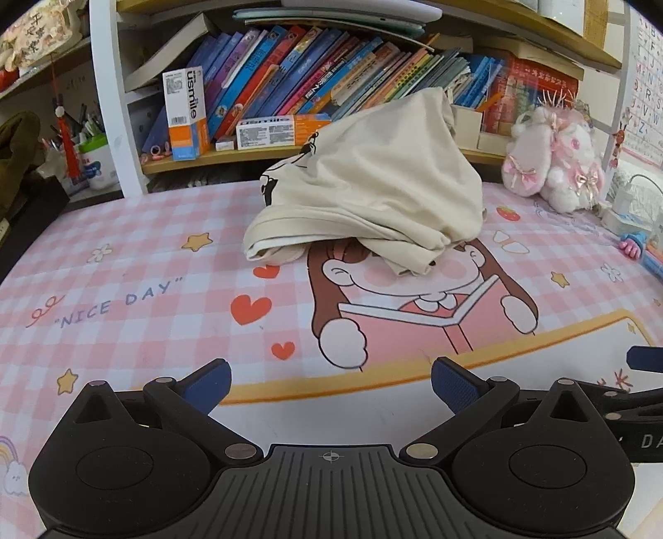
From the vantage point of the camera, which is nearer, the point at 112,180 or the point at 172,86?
the point at 172,86

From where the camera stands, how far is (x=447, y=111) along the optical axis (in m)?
0.332

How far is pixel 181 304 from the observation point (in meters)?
0.244

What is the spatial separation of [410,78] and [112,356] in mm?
561

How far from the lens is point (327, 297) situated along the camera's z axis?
25.3 centimetres

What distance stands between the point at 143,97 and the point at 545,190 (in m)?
0.683

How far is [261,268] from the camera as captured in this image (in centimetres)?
28.0

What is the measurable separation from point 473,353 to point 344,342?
97 millimetres

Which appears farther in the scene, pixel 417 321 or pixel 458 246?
pixel 458 246

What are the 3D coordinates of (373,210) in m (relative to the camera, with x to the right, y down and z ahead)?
(0.035, -0.064, 0.260)

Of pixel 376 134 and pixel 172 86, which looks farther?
pixel 172 86

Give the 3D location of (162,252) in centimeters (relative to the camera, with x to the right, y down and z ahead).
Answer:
(-18.4, -3.5, 29.9)

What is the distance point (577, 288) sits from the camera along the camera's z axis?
0.872 ft

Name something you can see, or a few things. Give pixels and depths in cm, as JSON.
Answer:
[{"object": "garment", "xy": [373, 178], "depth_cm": 27.1}, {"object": "table", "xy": [124, 290], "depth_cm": 25.5}]

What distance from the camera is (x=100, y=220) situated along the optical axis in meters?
0.366

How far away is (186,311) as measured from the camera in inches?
9.35

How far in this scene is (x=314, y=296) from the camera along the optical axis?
25.3 cm

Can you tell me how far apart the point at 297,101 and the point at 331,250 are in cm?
30.4
